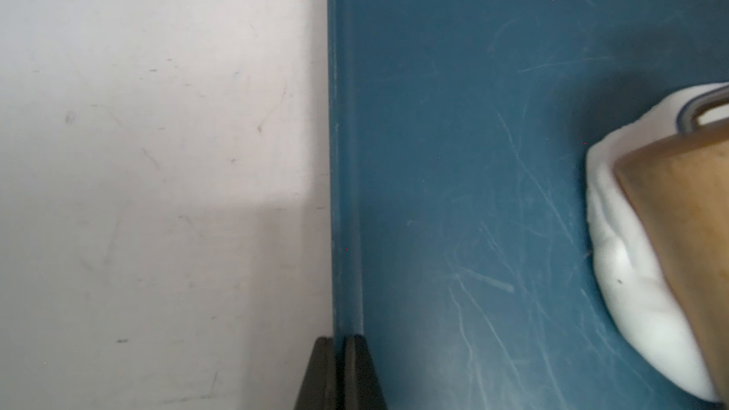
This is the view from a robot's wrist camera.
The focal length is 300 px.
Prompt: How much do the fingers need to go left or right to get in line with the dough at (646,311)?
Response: Right by 9.0cm

